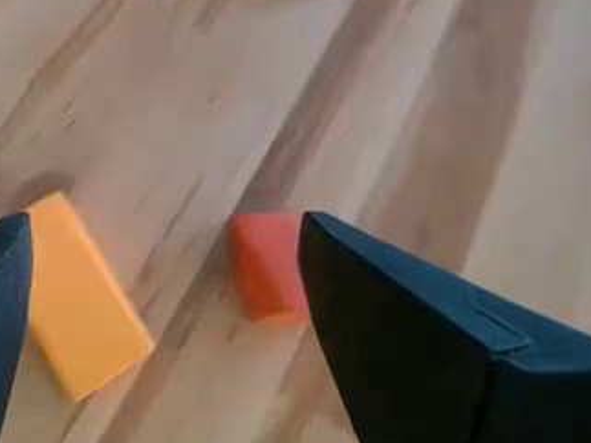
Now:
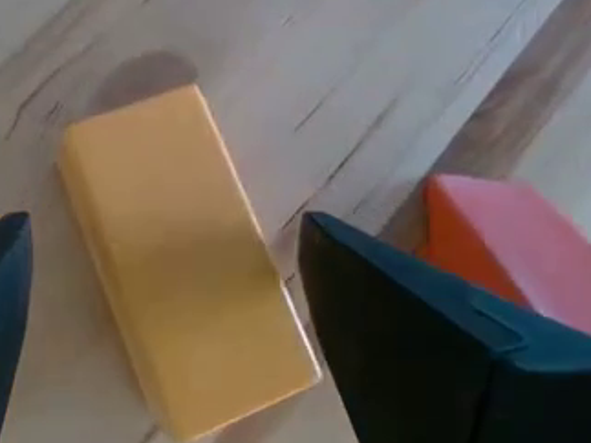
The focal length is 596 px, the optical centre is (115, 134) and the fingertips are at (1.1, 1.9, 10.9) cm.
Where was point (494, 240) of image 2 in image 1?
[273, 258]
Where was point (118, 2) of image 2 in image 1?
[16, 144]
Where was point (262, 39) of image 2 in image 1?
[112, 151]
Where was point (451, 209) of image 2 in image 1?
[243, 237]
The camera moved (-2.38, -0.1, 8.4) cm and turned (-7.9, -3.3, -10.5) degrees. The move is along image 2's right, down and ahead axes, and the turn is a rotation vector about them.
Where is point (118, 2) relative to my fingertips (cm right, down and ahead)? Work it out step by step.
Same point in image 1: (16, 144)
Lens distortion: small
With the camera's turn undone = (16, 144) rotated by (7.9, 3.3, 10.5) degrees = (57, 47)
Parallax in x = 57 - 118 = -61 px
Pixels from centre = 57 - 115 = -58 px
Depth = (focal length * move right - pixels from centre * move ahead) / parallax = (596 * (-2.38) - (-58) * 8.4) / (-61) = (-1418.48 - (-487.2)) / (-61) = -931.28 / (-61) = 15.3 cm
Right of the camera = (x - centre x) * depth / focal length = (118 - 115) * 15.3 / 596 = 0.1 cm
Down from the camera = (y - centre y) * depth / focal length = (2 - 134) * 15.3 / 596 = -3.4 cm
From the fingertips = (right, down, depth) - fingertips = (0.1, -3.4, 15.3) - (1.1, 1.9, 10.9) = (-1.0, -5.3, 4.4) cm
If I closed now, would that point be between the fingertips? no
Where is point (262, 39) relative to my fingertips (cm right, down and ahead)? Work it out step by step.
Same point in image 1: (112, 151)
Lens distortion: small
With the camera's turn undone = (112, 151) rotated by (7.9, 3.3, 10.5) degrees = (151, 71)
Parallax in x = 151 - 262 = -111 px
Pixels from centre = 151 - 115 = 36 px
Depth = (focal length * move right - pixels from centre * move ahead) / parallax = (596 * (-2.38) - 36 * 8.4) / (-111) = (-1418.48 - 302.4) / (-111) = -1720.88 / (-111) = 15.5 cm
Right of the camera = (x - centre x) * depth / focal length = (262 - 115) * 15.5 / 596 = 3.8 cm
Down from the camera = (y - centre y) * depth / focal length = (39 - 134) * 15.5 / 596 = -2.5 cm
From the fingertips = (right, down, depth) - fingertips = (3.8, -2.5, 15.5) - (1.1, 1.9, 10.9) = (2.7, -4.4, 4.6) cm
If I closed now, would that point be between the fingertips? no
